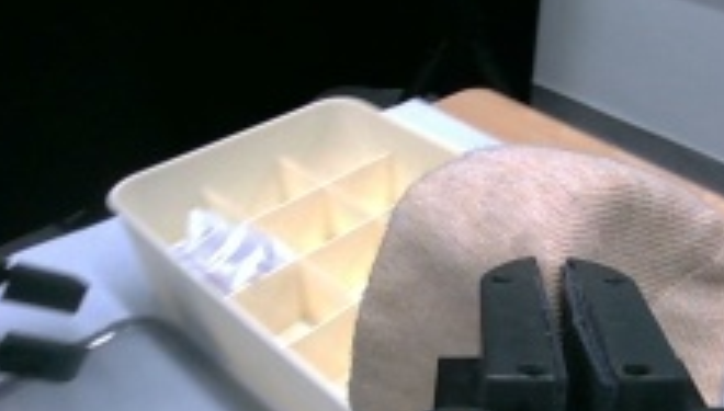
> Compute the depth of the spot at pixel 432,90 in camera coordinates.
1.758 metres
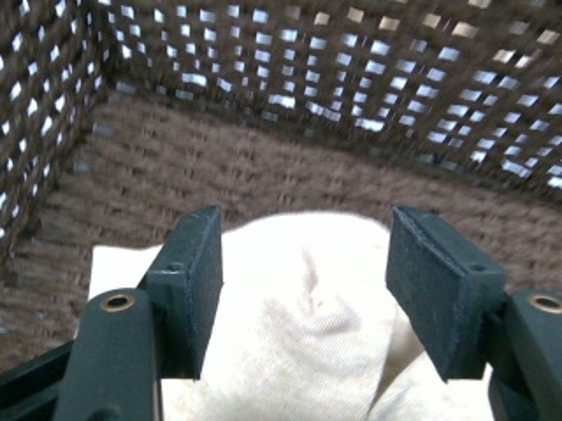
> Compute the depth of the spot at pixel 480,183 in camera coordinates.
0.200 metres
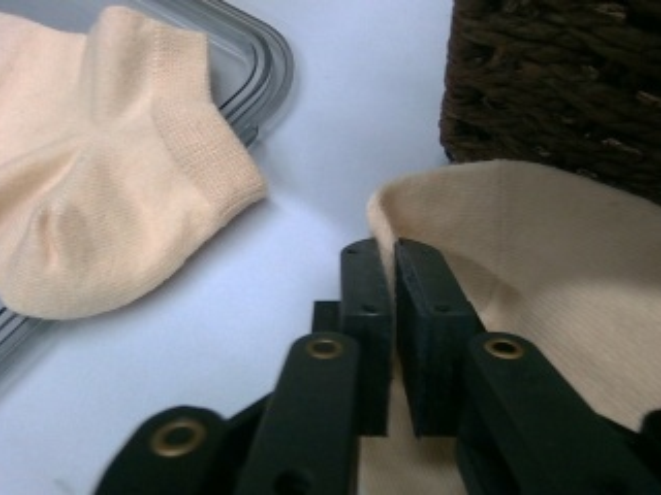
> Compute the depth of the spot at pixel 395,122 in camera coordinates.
0.138 metres
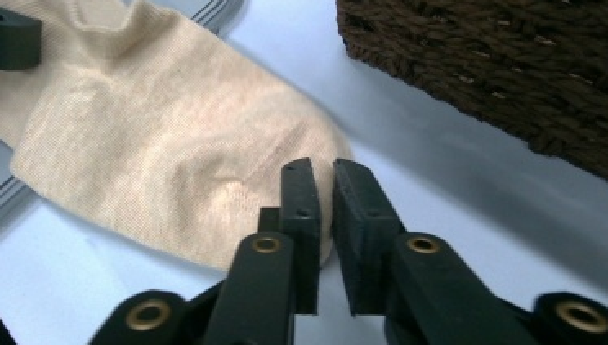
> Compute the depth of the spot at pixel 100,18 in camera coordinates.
0.155 metres
